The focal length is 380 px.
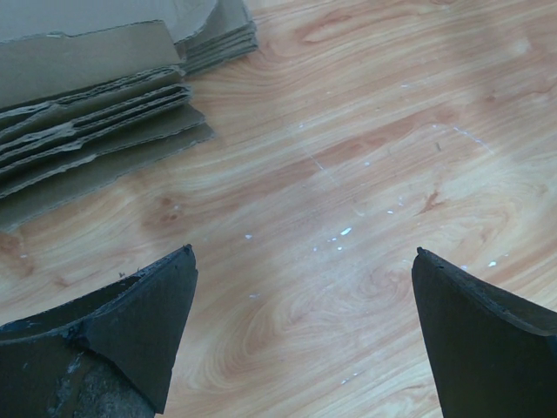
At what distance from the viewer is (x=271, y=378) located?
0.248 m

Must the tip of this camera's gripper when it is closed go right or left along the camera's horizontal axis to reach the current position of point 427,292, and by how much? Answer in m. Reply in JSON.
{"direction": "right", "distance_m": 0.042}

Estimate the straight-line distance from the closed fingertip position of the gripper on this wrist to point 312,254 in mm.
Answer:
117

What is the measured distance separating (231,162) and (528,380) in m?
0.222

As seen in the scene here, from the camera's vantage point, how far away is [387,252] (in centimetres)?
27.3

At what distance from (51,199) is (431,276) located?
18.5cm

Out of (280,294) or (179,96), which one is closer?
(179,96)

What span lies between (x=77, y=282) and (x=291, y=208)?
5.63 inches

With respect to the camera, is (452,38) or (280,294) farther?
(452,38)

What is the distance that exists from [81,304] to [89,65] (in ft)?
0.406

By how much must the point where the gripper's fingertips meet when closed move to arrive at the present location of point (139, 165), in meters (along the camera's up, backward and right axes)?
(0.042, -0.063, -0.086)

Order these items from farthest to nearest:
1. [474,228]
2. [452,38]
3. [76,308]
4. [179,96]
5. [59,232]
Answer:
[452,38] > [474,228] > [59,232] > [179,96] > [76,308]

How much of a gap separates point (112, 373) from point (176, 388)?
17.1 cm

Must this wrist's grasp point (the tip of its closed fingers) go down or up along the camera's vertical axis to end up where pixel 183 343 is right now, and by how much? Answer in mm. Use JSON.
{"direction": "down", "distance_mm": 67}

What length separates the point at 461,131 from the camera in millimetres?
299

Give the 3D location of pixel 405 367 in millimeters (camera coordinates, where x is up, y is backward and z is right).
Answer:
(-115, -263, 91)

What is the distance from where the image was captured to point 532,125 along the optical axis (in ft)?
1.022

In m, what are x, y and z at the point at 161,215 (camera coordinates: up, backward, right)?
(-0.004, -0.252, -0.076)

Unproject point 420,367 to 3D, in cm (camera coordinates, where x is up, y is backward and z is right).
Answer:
(-11.5, -26.5, 10.4)

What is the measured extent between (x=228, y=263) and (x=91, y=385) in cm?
17.6

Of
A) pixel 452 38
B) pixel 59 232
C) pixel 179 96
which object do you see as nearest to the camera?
pixel 179 96

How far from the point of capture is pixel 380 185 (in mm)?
280

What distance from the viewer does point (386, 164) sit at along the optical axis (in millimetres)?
284

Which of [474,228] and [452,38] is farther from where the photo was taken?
[452,38]

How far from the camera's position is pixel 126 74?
183 millimetres

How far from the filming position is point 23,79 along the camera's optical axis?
6.71 inches

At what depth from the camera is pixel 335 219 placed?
27.1cm
